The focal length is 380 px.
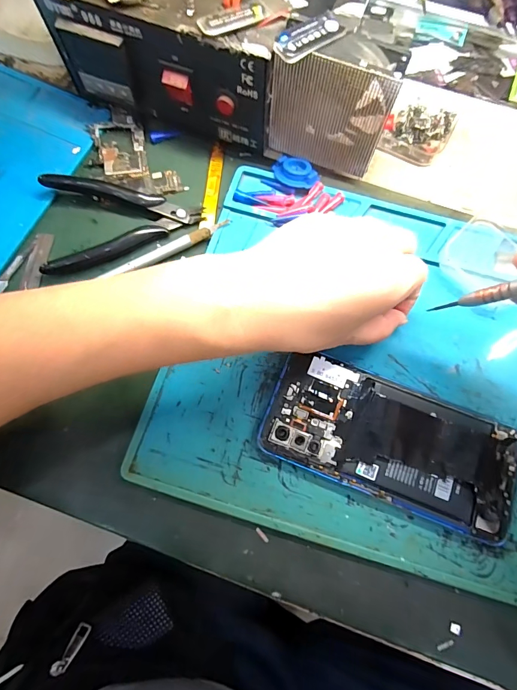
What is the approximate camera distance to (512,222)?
29.2 centimetres

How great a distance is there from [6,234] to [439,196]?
0.339 metres

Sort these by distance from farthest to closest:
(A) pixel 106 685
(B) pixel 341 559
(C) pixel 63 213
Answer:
(A) pixel 106 685 → (C) pixel 63 213 → (B) pixel 341 559

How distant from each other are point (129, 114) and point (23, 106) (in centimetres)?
8.6

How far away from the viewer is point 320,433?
24.1 cm

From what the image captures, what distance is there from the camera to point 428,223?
292mm

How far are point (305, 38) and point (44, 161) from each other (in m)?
0.218

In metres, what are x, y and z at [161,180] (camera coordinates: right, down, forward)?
(-0.077, -0.130, 0.305)

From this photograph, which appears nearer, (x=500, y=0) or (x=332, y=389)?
(x=332, y=389)

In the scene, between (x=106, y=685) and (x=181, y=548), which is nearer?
(x=181, y=548)

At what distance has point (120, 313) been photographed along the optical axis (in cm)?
17.1

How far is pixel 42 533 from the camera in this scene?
1.045 m

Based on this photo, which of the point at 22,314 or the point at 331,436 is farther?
the point at 331,436

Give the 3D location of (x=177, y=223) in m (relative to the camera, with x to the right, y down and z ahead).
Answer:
(-0.062, -0.092, 0.293)

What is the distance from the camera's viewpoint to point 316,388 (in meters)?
0.249

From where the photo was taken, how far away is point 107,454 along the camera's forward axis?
24.6 cm

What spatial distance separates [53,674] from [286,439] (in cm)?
31.5

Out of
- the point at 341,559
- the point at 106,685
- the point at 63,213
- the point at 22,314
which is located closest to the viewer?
the point at 22,314

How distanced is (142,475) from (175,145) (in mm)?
257

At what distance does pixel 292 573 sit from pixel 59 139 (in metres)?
0.363

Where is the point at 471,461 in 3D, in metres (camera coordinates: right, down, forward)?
(0.133, 0.073, 0.233)

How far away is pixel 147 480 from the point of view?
0.240 m

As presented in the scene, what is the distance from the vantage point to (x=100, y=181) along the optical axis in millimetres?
301
